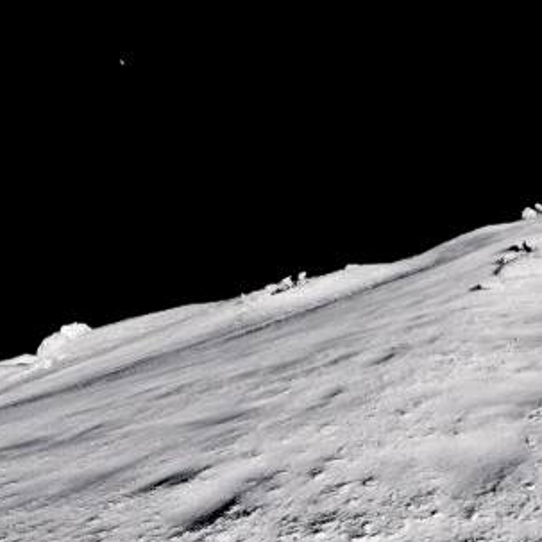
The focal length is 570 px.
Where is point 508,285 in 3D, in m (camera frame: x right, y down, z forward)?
(5.15, 0.33, 11.81)

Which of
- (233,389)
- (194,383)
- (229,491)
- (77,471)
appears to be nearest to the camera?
(229,491)

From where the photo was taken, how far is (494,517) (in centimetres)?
387

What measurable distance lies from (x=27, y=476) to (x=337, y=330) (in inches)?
257

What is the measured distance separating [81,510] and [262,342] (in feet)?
28.2

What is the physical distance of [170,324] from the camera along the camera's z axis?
184 feet

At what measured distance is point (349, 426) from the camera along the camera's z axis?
5.97m

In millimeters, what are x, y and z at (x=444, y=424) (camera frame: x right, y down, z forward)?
(1680, 1454, 5477)

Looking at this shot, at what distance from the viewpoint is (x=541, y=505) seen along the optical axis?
387cm

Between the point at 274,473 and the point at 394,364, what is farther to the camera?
the point at 394,364

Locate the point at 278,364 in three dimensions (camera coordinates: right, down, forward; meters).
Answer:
(0.21, 1.60, 10.50)

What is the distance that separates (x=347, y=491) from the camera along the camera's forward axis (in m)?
4.66

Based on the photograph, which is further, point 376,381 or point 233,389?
point 233,389

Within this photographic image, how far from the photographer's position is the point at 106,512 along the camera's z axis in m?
5.53

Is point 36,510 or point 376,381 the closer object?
point 36,510

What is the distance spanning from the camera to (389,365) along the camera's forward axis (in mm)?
7977

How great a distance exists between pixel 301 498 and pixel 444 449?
1279mm

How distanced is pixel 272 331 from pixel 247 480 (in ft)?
36.2

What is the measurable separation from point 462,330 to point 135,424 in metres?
5.07

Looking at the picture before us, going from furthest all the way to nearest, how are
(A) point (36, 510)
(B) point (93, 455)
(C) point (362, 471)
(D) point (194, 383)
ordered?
(D) point (194, 383)
(B) point (93, 455)
(A) point (36, 510)
(C) point (362, 471)

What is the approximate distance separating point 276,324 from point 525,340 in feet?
39.3

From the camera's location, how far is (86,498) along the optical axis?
19.9 ft

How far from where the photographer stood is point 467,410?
5695 millimetres
